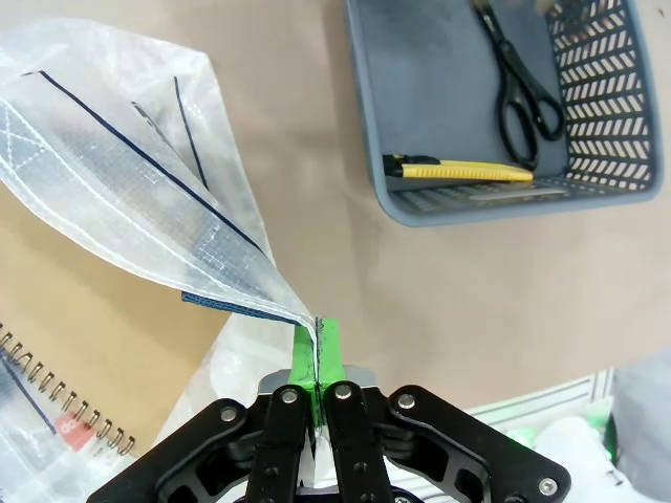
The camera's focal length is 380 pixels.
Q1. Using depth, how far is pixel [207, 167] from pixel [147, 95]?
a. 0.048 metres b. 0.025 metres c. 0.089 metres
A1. c.

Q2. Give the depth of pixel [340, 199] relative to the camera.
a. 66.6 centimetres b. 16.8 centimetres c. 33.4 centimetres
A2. c.

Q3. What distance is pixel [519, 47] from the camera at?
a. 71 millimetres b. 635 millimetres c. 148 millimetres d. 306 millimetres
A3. d.

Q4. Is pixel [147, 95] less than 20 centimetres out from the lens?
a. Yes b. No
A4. b.

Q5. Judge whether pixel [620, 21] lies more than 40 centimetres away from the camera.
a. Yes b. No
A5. b.

